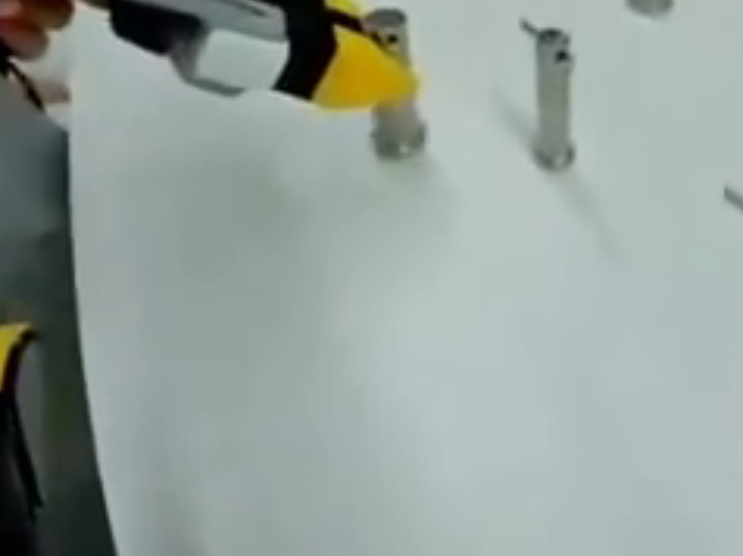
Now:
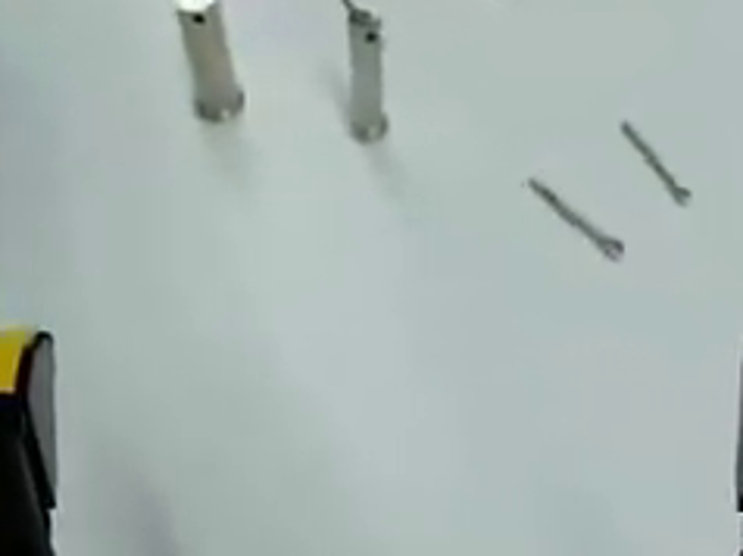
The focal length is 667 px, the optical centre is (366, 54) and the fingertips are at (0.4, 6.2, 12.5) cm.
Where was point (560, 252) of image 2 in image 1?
out of view
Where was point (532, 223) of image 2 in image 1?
[732, 230]
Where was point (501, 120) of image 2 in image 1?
[683, 135]
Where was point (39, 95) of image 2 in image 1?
[199, 151]
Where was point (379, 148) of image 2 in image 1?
[567, 175]
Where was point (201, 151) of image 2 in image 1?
[386, 188]
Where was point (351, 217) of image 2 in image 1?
[548, 241]
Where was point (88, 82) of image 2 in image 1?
[254, 133]
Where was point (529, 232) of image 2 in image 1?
[730, 240]
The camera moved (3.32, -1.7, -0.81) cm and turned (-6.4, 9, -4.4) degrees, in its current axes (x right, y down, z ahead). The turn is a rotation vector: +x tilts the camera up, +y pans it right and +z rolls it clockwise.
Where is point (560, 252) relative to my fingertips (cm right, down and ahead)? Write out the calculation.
Same point in image 1: out of view, so can't triangulate
Depth by eye ≈ 24.7 cm
Right of the camera ≈ 7.7 cm
Down from the camera ≈ 7.8 cm
Offset = (right, down, depth) − fingertips = (7.7, 7.8, 24.7) − (0.4, 6.2, 12.5) = (7.3, 1.6, 12.2) cm
Between the fingers? no
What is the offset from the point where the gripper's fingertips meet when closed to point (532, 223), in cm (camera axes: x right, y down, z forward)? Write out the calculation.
Same point in image 1: (732, 230)
Lens distortion: too large to triangulate
Depth by eye ≈ 25.8 cm
Right of the camera ≈ 6.7 cm
Down from the camera ≈ 6.8 cm
Offset = (right, down, depth) − fingertips = (6.7, 6.8, 25.8) − (0.4, 6.2, 12.5) = (6.3, 0.6, 13.3) cm
Between the fingers? no
